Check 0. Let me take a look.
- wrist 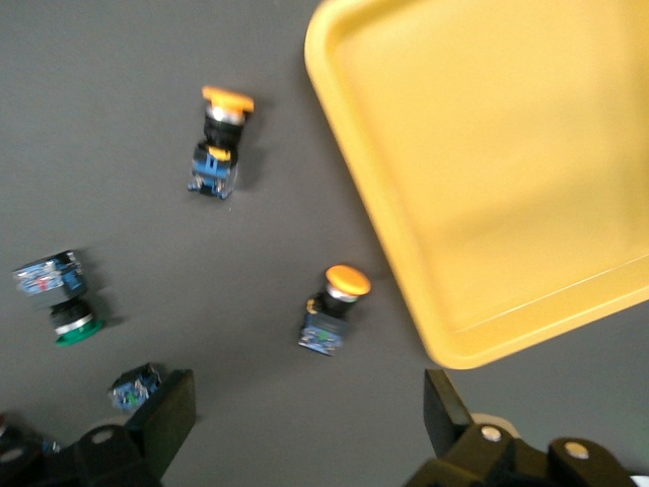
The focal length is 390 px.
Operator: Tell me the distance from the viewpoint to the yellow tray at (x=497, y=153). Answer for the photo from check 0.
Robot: 13.1 inches
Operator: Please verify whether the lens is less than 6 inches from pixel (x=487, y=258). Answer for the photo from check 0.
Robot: No
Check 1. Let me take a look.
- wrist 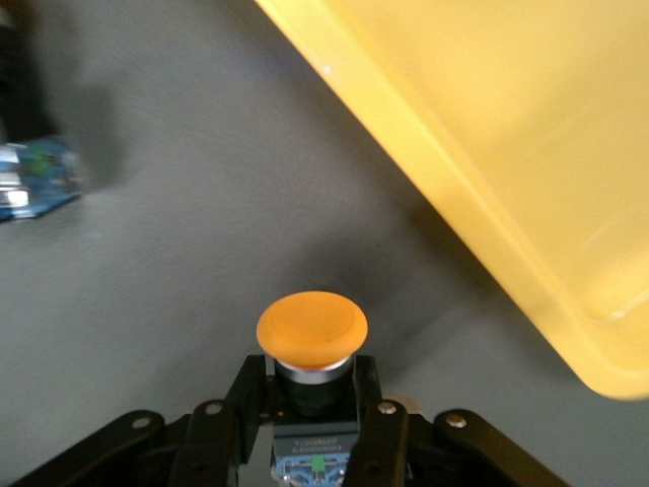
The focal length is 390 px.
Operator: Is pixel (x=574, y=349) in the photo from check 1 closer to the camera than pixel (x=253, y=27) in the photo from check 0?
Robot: Yes
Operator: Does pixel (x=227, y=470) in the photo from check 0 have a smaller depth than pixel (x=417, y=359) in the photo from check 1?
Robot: No
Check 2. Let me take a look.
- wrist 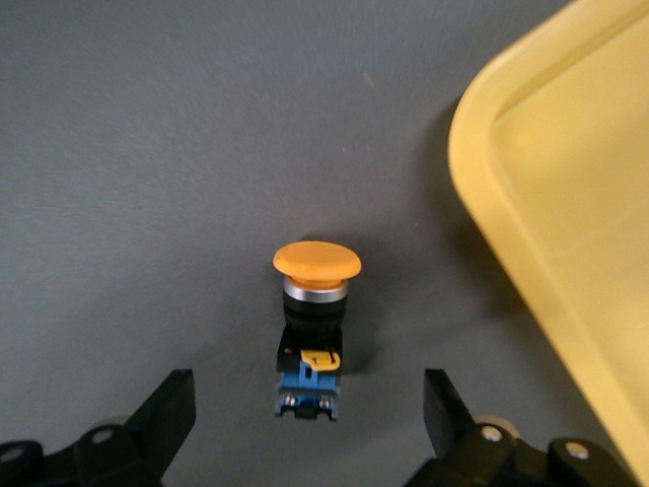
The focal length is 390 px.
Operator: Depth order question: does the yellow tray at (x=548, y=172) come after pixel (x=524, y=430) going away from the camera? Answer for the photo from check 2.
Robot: No
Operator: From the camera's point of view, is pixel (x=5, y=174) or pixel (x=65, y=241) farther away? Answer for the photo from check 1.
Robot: Pixel (x=65, y=241)
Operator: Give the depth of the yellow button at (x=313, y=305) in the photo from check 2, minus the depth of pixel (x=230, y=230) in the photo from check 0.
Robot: -7.0 inches
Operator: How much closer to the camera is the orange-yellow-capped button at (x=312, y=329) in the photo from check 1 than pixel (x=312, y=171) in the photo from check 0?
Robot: 7.6 inches
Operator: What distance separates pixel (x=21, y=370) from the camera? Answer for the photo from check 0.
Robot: 15.2 inches
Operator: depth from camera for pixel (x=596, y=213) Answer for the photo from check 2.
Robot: 7.2 inches
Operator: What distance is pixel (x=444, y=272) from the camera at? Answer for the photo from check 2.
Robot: 7.6 inches
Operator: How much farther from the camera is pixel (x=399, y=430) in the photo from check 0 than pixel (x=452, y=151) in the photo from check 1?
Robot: 11.6 inches
